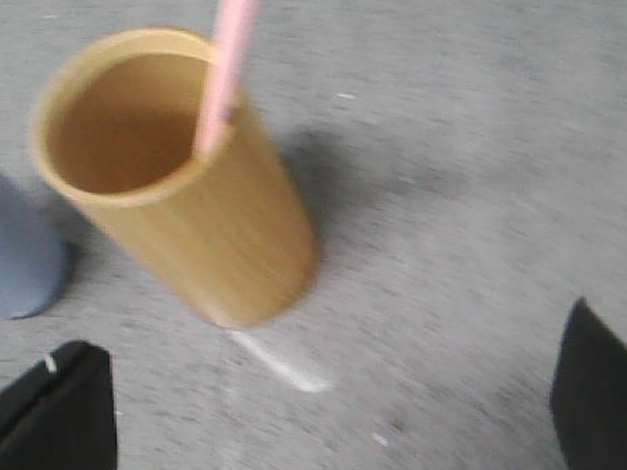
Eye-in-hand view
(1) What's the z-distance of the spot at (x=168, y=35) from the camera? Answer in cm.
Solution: 26.8
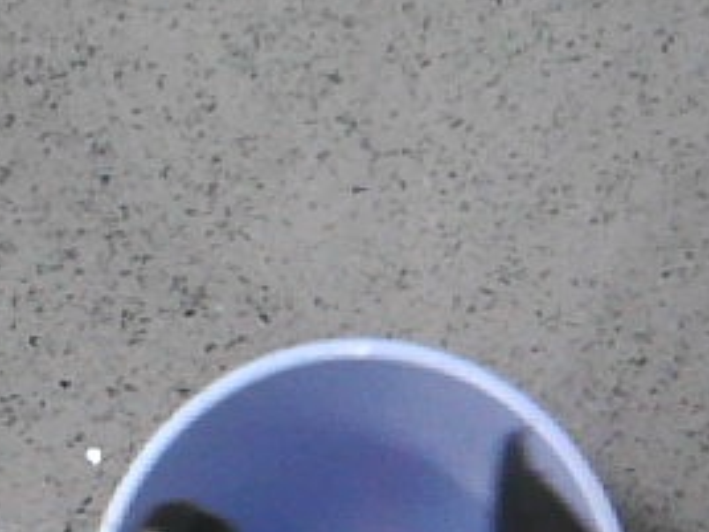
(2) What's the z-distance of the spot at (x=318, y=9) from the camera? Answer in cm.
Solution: 35.3
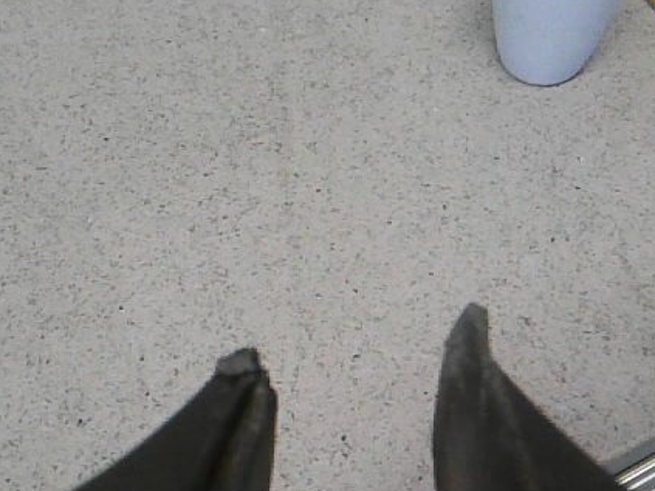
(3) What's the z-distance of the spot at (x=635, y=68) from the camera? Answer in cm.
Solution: 46.9
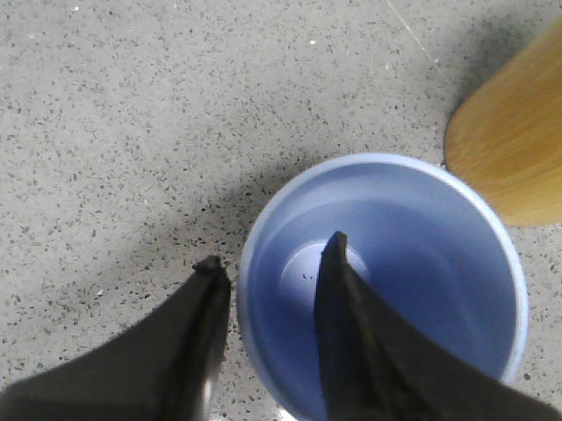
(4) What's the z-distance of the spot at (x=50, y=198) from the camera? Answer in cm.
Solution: 22.1
